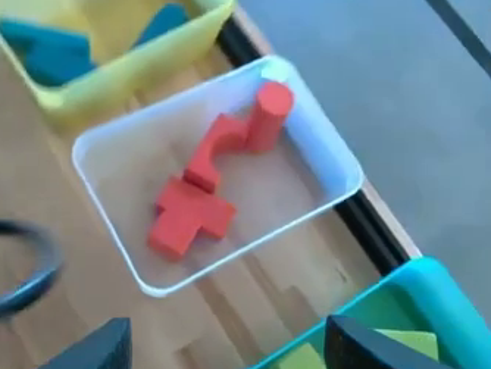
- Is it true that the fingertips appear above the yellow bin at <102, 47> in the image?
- no
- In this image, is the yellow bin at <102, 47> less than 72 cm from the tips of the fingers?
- yes
